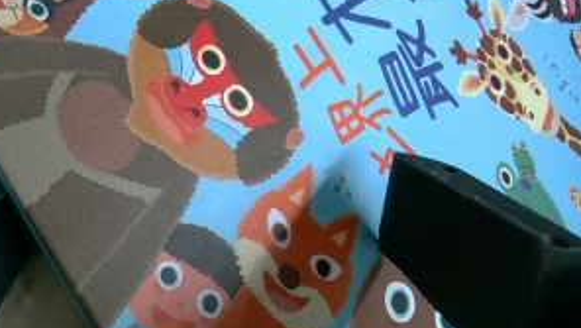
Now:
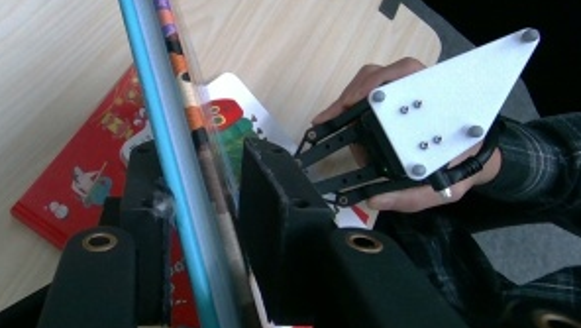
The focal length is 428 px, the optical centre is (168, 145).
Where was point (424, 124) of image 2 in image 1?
out of view
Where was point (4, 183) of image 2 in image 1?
out of view
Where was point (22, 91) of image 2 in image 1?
out of view
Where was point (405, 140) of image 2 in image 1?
out of view
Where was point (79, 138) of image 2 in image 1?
out of view
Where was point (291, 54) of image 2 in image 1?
out of view
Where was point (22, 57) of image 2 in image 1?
out of view
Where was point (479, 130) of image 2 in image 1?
out of view
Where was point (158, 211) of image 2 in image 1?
on the gripper
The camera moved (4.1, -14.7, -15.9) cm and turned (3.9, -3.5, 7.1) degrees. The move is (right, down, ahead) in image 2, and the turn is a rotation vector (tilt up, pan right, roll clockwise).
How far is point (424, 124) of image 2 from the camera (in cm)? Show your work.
Same point in image 1: out of view, so can't triangulate
Depth by eye ≈ 22.4 cm
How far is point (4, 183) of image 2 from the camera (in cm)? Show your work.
Same point in image 1: out of view, so can't triangulate
Depth by eye ≈ 30.1 cm
